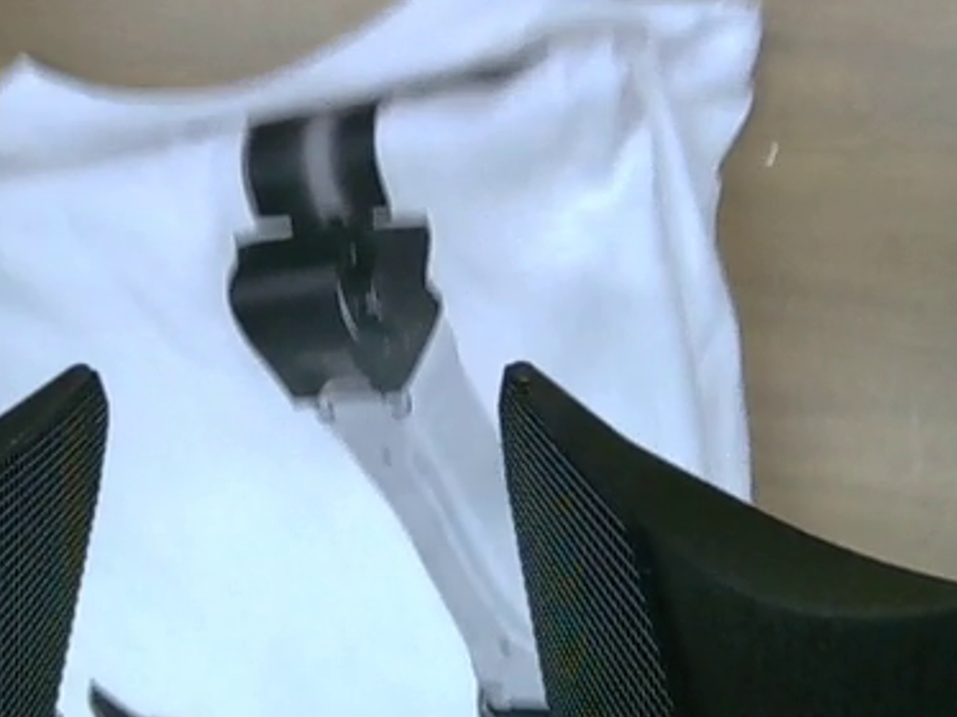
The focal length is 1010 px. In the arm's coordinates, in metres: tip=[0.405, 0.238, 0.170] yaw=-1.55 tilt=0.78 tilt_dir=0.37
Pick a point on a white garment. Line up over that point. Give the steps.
White garment: pixel (65, 216)
Where the gripper would land: (457, 266)
Gap right in the image ≈ -0.116 m
Gap up in the image ≈ 0.009 m
Image right, in the arm's axes = (cos(yaw), sin(yaw)) = (cos(-1.55), sin(-1.55)) = (0.021, -1.000)
Image up, in the arm's axes = (-sin(yaw), cos(yaw)) = (1.000, 0.021)
Move = gap right × image right + gap up × image up = -0.116 × (0.021, -1.000) + 0.009 × (1.000, 0.021) = (0.007, 0.116) m
New position = tip + move = (0.405, 0.238) + (0.007, 0.116) = (0.412, 0.354) m
Distance to move = √(0.007² + 0.116²) = 0.116 m
Lined up already (within 0.02 m)? 0.116 ≥ 0.02, so no
